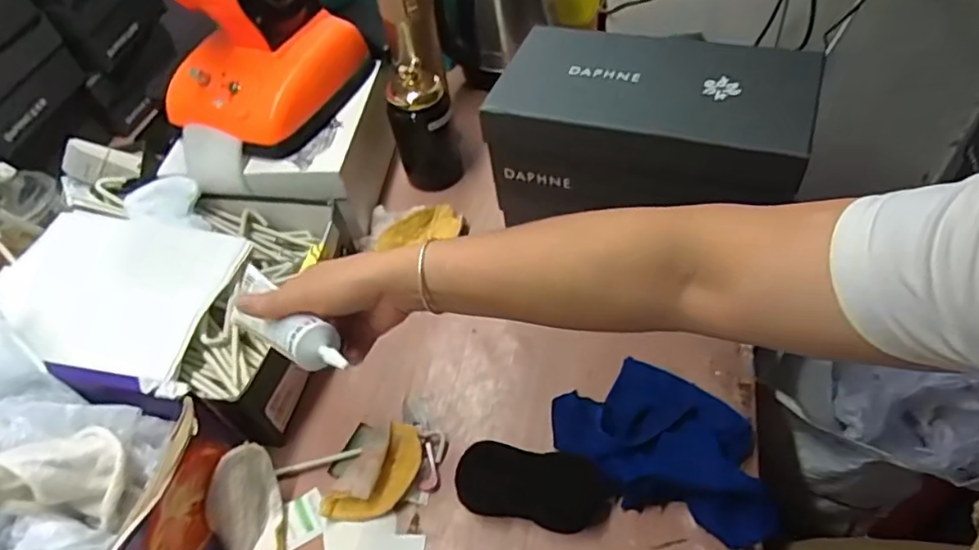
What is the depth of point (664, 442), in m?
0.536
